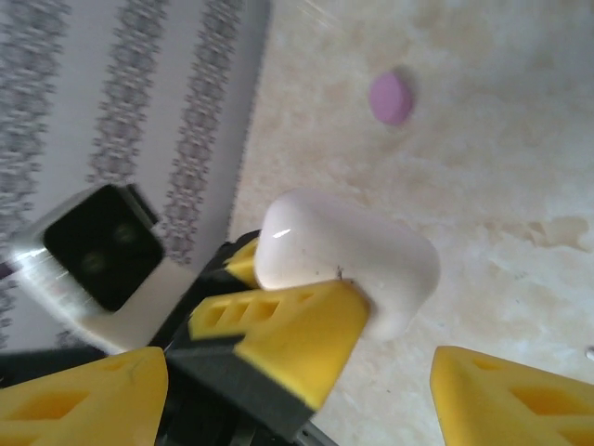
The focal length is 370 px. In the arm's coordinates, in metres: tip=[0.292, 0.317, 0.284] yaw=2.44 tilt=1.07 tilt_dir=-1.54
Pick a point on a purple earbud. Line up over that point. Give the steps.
Purple earbud: pixel (390, 98)
Spot straight below the gripper: (589, 335)
Error right in the picture ≈ -0.129 m
Error up in the picture ≈ 0.250 m
Picture right, in the arm's axes = (cos(yaw), sin(yaw)) = (cos(2.44), sin(2.44)) = (-0.764, 0.645)
Picture up, in the arm's axes = (-sin(yaw), cos(yaw)) = (-0.645, -0.764)
Move = error right * picture right + error up * picture up = -0.129 * (-0.764, 0.645) + 0.250 * (-0.645, -0.764) = (-0.063, -0.274) m
Target = tip + move = (0.292, 0.317) + (-0.063, -0.274) = (0.229, 0.043) m
Length of the move = sqrt((-0.063)^2 + (-0.274)^2) = 0.281 m
Lined up before the move (within 0.02 m)? 0.281 >= 0.02, so no
